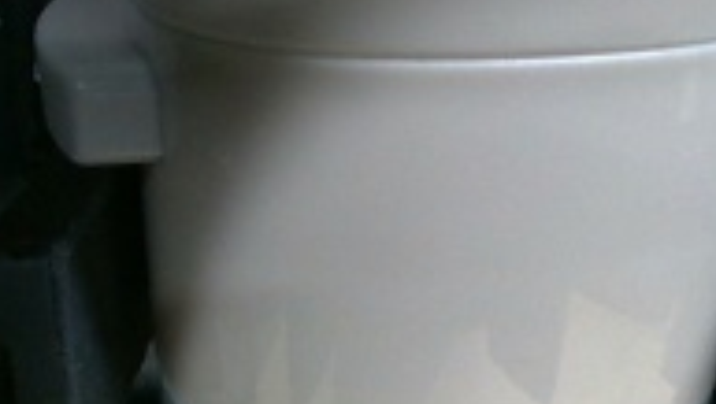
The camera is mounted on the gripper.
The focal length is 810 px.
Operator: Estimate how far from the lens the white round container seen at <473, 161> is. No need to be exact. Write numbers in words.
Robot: sixty-one millimetres
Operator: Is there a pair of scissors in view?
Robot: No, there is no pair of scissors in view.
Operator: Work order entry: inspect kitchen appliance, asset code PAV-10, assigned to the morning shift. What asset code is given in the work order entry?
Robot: PAV-10
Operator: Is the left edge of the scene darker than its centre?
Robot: Yes, the left edge is darker than the centre.
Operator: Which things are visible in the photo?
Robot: A pale, rounded vessel with a protruding block-like part at its upper left is visible, along with dark objects on the left.
